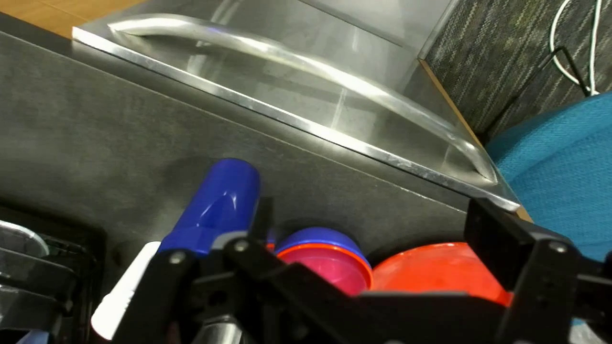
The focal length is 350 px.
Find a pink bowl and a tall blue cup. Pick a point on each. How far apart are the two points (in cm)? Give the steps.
Pink bowl: pixel (330, 267), depth: about 41.4 cm
Tall blue cup: pixel (222, 196), depth: about 35.2 cm
Gap across the image: about 14.3 cm
Depth gap = 41.4 - 35.2 = 6.2 cm
Distance = sqrt(gap across the image^2 + depth gap^2) = sqrt(14.3^2 + 6.2^2) = 15.6 cm
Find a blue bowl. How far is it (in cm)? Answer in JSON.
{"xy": [322, 235], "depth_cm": 41.3}
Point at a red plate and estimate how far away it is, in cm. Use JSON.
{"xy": [435, 267], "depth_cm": 45.3}
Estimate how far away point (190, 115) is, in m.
0.375
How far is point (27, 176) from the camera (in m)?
0.441
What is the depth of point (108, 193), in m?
0.447
